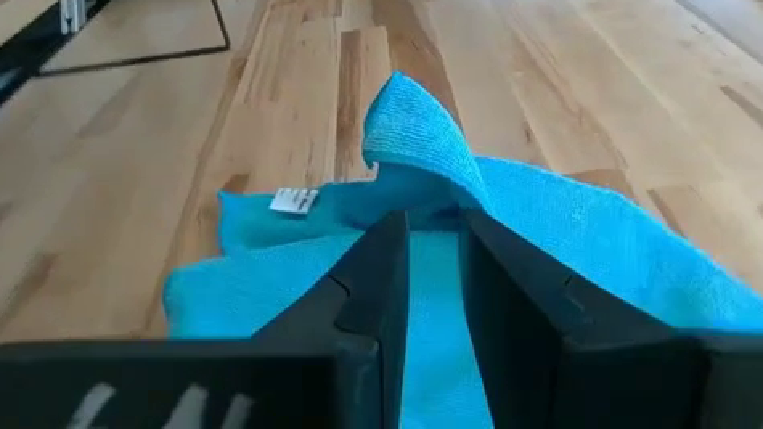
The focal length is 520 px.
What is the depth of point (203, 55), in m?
0.51
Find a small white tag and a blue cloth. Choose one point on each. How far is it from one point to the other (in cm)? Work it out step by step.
Small white tag: at (294, 198), depth: about 30.5 cm
Blue cloth: at (588, 227), depth: about 23.5 cm
Offset in the image plane: about 14.6 cm
Depth offset = 30.5 - 23.5 = 7.0 cm
Total distance = sqrt(offset in the image plane^2 + depth offset^2) = sqrt(14.6^2 + 7.0^2) = 16.2 cm
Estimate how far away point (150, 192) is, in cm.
34.5
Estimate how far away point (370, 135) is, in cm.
23.5
